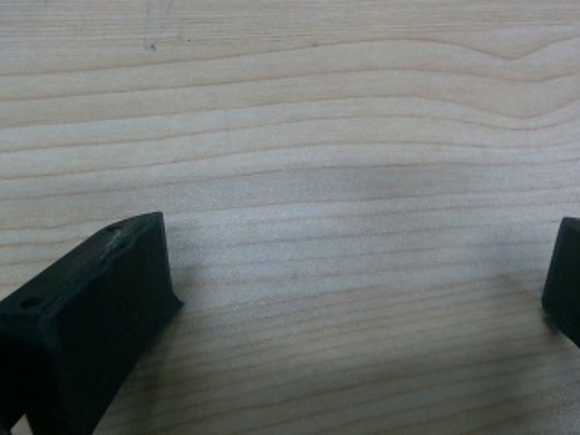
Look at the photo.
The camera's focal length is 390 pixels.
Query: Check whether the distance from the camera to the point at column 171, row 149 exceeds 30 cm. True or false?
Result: false
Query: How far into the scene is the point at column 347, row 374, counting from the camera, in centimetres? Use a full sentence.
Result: The point at column 347, row 374 sits 8.9 cm from the camera.
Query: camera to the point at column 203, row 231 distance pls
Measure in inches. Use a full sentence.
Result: From where the picture was taken, the point at column 203, row 231 is about 4.2 in away.
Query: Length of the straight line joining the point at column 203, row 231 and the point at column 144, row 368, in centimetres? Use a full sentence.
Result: Measured in 3D, the distance from the point at column 203, row 231 to the point at column 144, row 368 is 3.6 cm.
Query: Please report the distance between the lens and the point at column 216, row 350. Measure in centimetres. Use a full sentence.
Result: The depth of the point at column 216, row 350 is 9.4 cm.
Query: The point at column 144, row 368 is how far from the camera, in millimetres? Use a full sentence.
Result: The distance between the lens and the point at column 144, row 368 is 93 mm.
